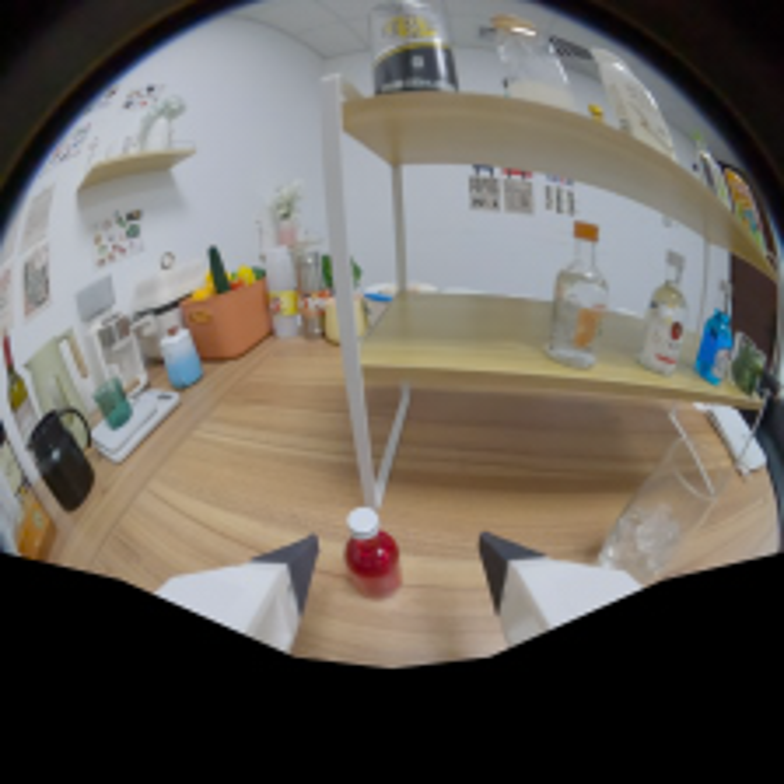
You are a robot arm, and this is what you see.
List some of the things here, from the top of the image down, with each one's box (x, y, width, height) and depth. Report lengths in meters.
1. clear glass bottle: [546, 220, 63, 148]; 0.154 m
2. orange basket: [178, 280, 95, 80]; 0.556 m
3. blue white bottle: [161, 326, 42, 62]; 0.481 m
4. red liquid bottle: [343, 508, 59, 90]; 0.171 m

